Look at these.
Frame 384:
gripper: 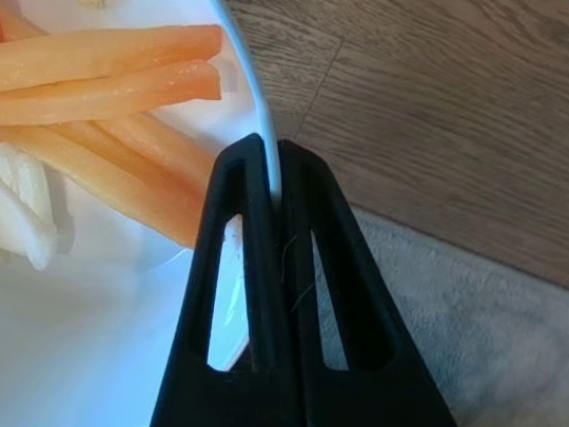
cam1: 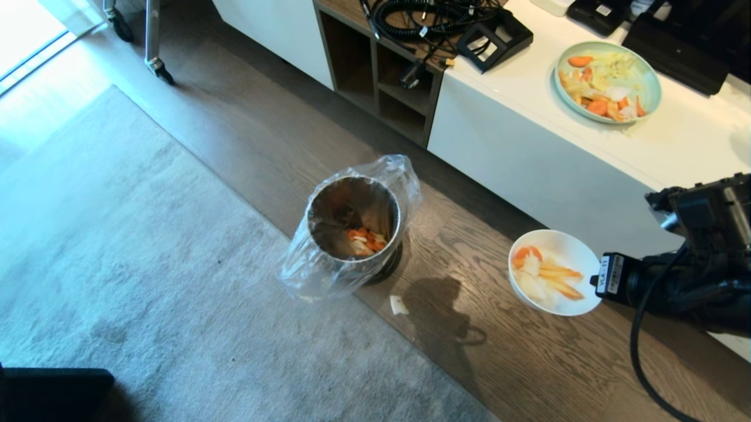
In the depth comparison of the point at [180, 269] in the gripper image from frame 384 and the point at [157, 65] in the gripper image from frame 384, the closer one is the point at [157, 65] in the gripper image from frame 384.
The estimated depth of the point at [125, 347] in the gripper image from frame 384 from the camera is 15.0 centimeters.
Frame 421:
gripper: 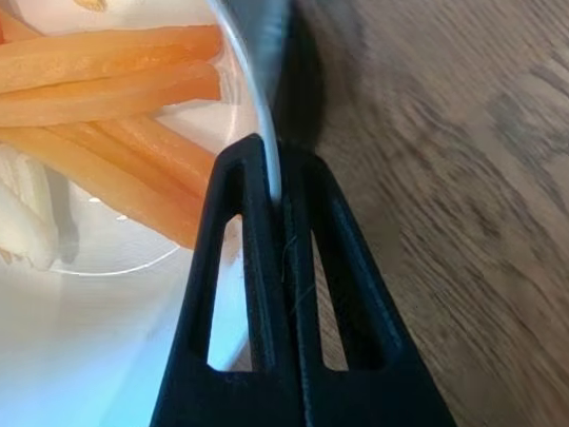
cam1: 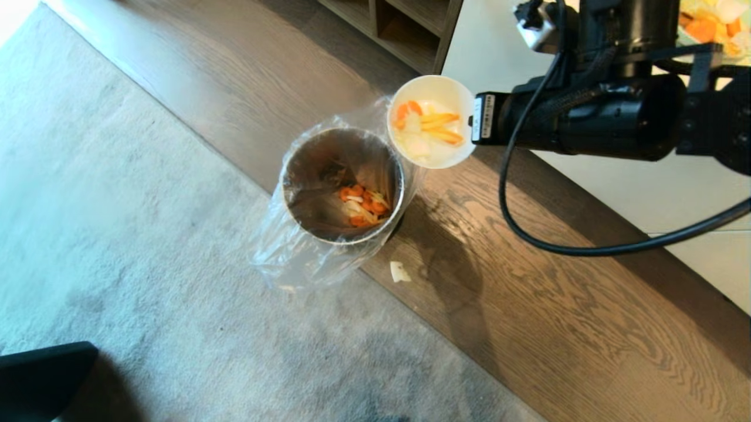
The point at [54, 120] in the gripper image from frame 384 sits 13.6 centimeters from the camera.
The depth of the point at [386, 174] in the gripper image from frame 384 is 62.9 centimeters.
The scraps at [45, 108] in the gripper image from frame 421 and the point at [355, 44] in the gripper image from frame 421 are 38.5 centimeters apart.
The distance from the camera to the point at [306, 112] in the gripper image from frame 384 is 59.6 centimeters.
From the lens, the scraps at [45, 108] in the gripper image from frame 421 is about 13.3 centimeters away.
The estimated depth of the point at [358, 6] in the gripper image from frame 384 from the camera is 54.9 centimeters.
